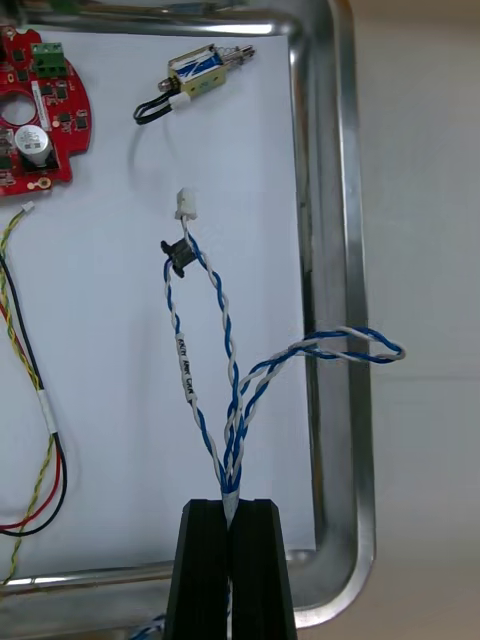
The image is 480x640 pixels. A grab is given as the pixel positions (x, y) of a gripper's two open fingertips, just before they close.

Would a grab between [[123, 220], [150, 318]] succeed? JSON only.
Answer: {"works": false, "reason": "misses"}

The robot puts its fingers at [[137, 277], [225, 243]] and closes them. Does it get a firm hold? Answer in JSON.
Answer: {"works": true}

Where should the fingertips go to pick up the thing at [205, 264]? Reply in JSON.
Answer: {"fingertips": [[143, 256], [228, 252]]}

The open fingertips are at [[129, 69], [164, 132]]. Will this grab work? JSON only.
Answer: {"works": false, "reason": "misses"}

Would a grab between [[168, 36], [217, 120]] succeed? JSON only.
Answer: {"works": true}

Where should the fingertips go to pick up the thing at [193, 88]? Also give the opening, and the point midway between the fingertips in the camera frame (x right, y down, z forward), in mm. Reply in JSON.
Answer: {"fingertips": [[177, 46], [212, 108]], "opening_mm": 40, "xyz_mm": [-20, -137, 221]}

